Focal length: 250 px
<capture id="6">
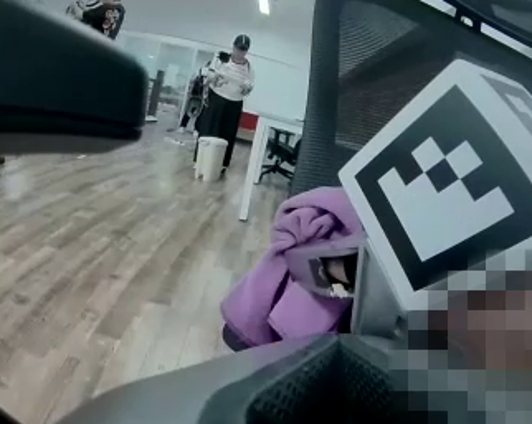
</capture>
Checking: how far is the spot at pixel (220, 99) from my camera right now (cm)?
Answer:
239.2
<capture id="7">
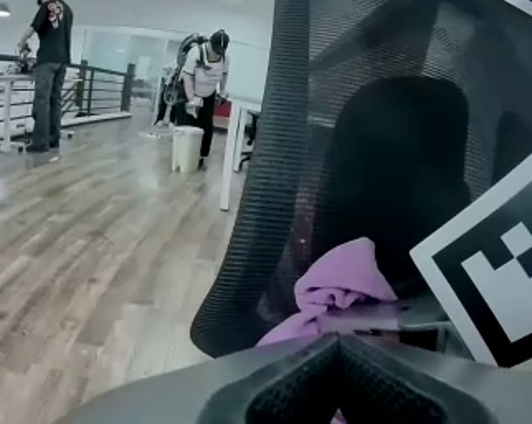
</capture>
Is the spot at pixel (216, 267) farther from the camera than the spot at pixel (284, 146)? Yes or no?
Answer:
Yes.
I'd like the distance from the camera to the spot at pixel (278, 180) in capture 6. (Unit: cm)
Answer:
327.2
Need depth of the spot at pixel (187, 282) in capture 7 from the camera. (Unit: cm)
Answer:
102.2
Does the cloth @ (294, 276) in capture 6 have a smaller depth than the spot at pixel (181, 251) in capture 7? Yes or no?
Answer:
Yes.
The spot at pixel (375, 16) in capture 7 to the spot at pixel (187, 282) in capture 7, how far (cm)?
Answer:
105.1
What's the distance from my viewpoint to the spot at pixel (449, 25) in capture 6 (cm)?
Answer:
24.6
